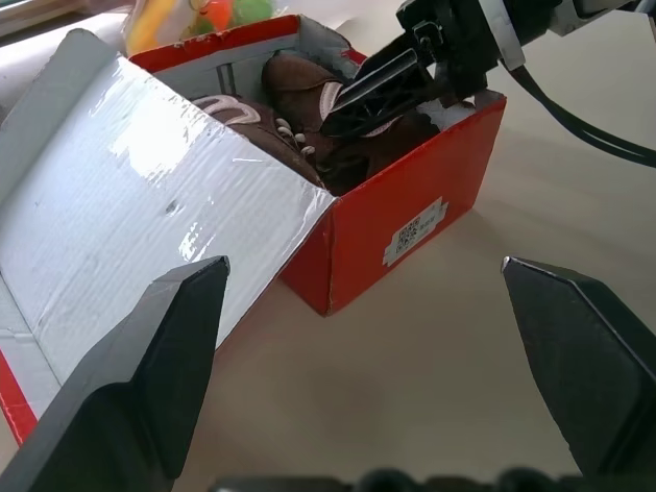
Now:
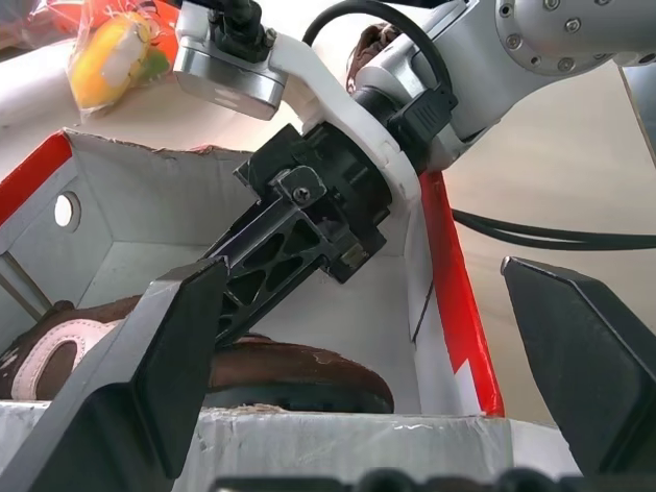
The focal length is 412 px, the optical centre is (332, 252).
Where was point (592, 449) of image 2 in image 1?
on the gripper
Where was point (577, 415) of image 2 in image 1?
on the gripper
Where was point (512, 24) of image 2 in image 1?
out of view
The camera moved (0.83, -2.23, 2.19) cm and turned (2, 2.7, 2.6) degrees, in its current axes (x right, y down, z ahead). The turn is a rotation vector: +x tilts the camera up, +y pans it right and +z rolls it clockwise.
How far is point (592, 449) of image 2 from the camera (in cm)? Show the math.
In image 1: it moves with the camera, so can't triangulate
Depth by eye ≈ 7.0 cm
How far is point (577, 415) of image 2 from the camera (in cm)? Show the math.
In image 1: it moves with the camera, so can't triangulate
Depth by eye ≈ 7.4 cm
